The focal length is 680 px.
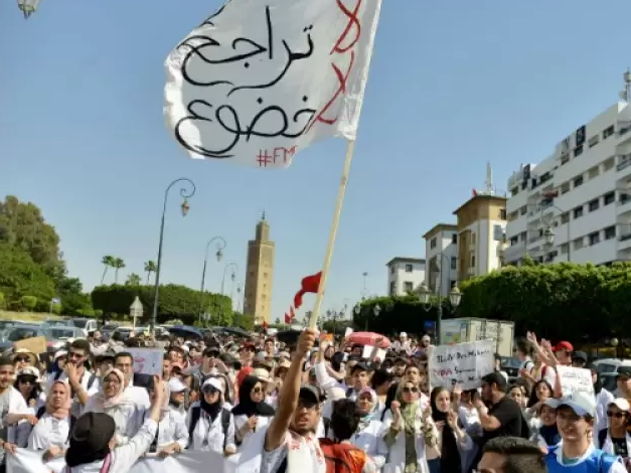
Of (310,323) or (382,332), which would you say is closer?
(310,323)

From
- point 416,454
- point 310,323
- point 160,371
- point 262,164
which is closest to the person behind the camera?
point 310,323

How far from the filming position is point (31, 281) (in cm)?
6604

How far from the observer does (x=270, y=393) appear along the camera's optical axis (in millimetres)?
8044

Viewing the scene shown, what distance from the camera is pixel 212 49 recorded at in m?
5.15

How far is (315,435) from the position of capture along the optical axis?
386cm

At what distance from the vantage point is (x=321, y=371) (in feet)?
21.0

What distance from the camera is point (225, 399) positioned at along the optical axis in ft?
27.5

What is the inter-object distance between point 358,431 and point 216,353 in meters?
5.85

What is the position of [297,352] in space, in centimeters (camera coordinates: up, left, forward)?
(-58, 9, 341)

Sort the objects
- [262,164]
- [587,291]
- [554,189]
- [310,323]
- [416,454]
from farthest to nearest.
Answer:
[554,189], [587,291], [416,454], [262,164], [310,323]

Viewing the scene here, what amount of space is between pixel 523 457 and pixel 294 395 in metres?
1.28

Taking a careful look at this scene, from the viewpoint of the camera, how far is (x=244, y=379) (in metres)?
6.20

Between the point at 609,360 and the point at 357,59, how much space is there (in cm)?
2509

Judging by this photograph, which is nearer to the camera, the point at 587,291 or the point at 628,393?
the point at 628,393

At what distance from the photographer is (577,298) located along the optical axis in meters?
37.6

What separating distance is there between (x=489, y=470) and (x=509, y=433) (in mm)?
4313

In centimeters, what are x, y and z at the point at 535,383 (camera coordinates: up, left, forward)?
(-186, -277, 874)

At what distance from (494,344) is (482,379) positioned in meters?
1.13

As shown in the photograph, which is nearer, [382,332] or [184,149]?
[184,149]

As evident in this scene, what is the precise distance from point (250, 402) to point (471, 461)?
8.34 ft

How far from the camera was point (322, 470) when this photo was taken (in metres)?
3.72

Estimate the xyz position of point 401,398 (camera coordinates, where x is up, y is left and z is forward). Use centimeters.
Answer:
(-155, -81, 656)
